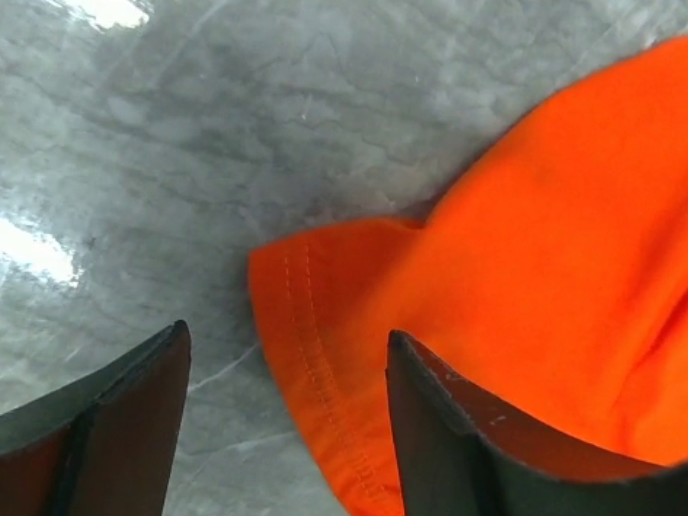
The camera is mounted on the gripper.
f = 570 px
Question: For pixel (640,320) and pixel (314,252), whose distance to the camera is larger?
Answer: pixel (640,320)

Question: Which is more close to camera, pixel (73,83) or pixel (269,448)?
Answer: pixel (73,83)

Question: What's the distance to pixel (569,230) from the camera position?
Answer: 19.6 cm

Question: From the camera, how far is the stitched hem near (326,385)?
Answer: 18.6 cm

